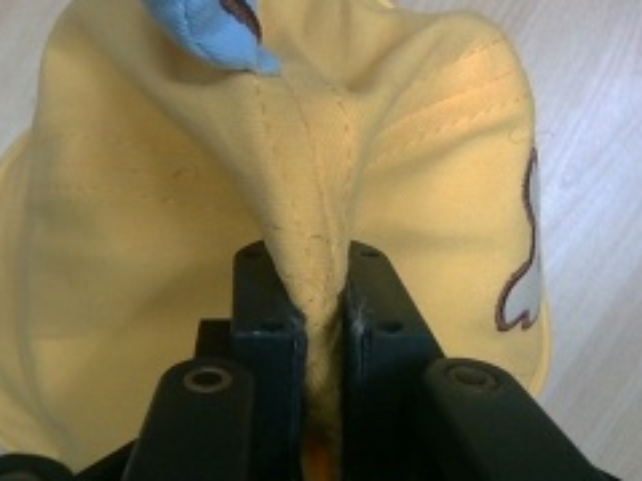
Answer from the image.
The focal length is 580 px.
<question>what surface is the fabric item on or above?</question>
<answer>It's on or just above a pale surface with a wood-like grain.</answer>
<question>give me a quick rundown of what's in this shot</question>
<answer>A black gripper is pinching a fold of a yellow fabric item that looks like a hat. The fabric has stitched seams, a blue patch near the top and a brown-outlined pale patch on the right. A pale, wood-grain surface is visible behind it.</answer>
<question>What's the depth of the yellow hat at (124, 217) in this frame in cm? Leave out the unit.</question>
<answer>13.2</answer>
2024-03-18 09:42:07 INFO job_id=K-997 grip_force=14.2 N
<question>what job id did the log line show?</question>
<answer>K-997</answer>
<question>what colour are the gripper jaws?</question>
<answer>The gripper jaws are black.</answer>
